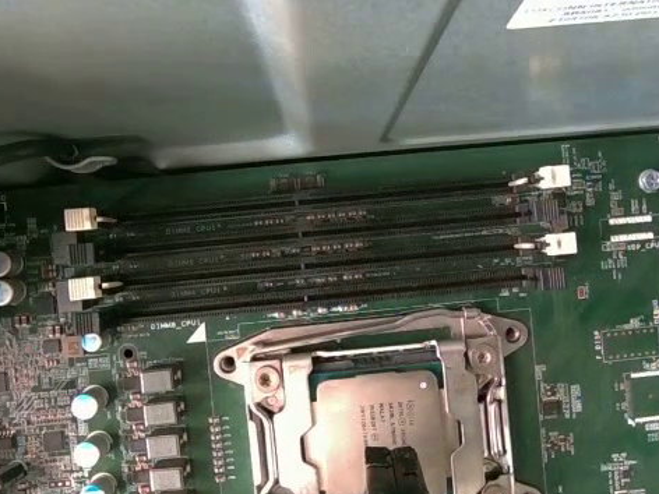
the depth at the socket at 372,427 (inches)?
About 6.9 in.
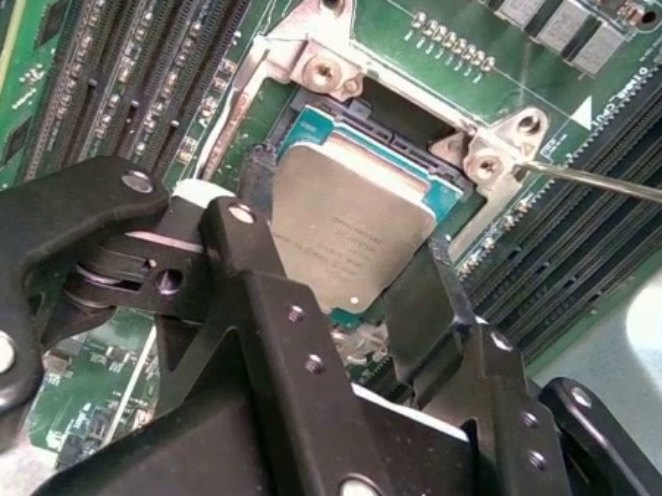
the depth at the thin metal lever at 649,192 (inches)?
About 4.4 in.
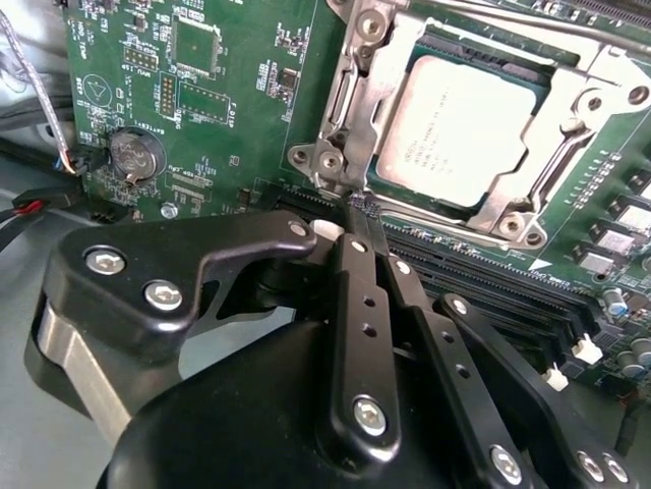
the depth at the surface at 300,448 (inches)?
About 2.4 in.
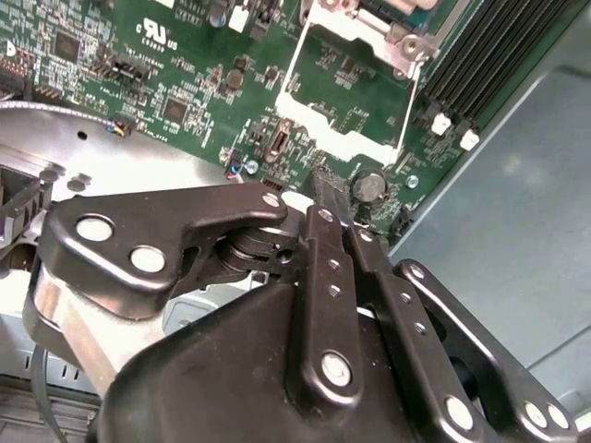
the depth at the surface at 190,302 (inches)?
About 6.8 in.
